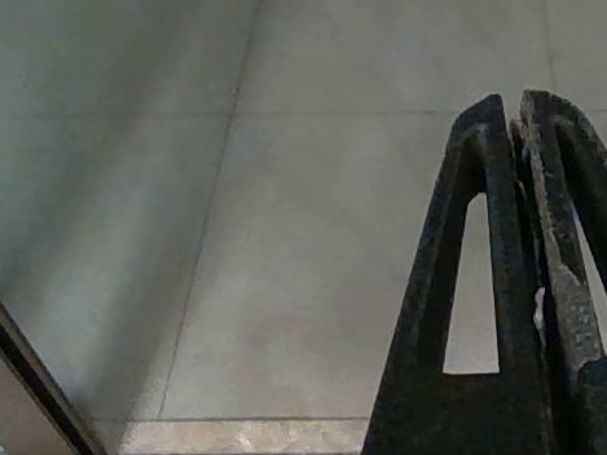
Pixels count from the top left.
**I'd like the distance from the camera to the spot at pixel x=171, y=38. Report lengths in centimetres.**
165.2 cm.

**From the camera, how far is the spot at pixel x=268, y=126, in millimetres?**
1476 mm.

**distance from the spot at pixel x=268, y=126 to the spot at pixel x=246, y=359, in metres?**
0.447 m.

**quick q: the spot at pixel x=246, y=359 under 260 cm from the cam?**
Yep.

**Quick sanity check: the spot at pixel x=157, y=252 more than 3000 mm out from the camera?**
Nope.

